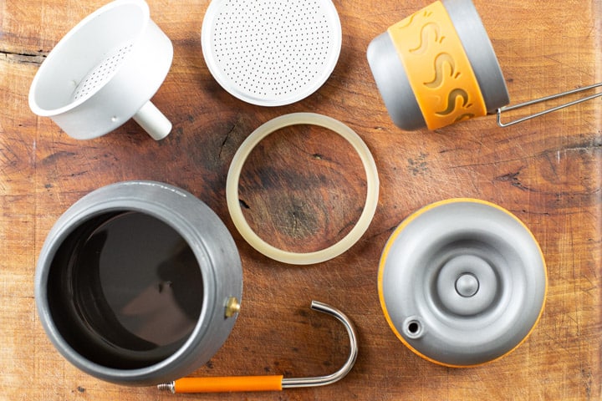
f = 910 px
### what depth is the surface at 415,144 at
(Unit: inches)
17.2 in

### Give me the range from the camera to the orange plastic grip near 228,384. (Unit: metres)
0.436 m

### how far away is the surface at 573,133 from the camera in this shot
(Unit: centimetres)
43.7 cm

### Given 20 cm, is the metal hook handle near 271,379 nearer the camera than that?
no

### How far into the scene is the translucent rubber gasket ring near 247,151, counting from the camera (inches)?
17.1 in

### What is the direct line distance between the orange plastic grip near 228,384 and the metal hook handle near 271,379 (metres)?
0.021 m

